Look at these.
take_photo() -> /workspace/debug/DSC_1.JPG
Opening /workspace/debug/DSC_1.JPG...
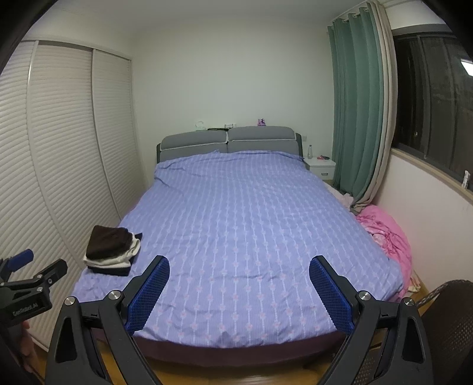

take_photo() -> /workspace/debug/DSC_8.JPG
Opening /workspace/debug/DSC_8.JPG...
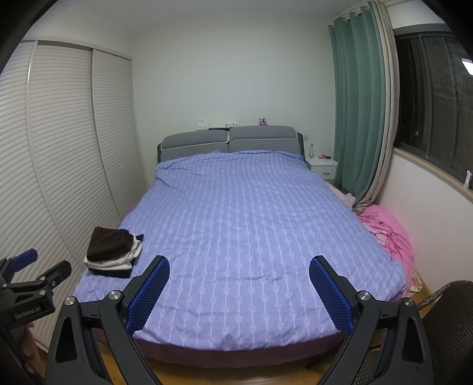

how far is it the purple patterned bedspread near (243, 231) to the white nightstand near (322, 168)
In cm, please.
about 167 centimetres

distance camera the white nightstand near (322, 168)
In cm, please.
about 216 centimetres

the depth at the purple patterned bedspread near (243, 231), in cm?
about 101 centimetres

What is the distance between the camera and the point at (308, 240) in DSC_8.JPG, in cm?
about 91 centimetres

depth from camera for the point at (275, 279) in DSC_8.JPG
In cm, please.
about 72 centimetres

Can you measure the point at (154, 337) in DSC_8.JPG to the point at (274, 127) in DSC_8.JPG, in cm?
about 224 centimetres

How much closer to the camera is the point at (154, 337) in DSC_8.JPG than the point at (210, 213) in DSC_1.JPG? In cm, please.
70 centimetres

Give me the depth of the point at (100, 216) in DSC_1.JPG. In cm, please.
about 158 centimetres

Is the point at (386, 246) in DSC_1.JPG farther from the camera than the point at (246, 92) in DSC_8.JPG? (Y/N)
N

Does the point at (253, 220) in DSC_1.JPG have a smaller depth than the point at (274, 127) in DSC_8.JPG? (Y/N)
Y

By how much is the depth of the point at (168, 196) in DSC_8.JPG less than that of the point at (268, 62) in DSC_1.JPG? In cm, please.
35 centimetres

